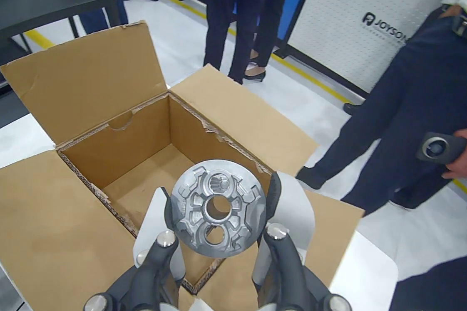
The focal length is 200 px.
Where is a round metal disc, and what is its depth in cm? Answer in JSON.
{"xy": [194, 208], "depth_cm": 11.8}
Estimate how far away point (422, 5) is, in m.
1.278
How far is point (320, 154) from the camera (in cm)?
148.6
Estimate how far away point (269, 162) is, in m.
0.348
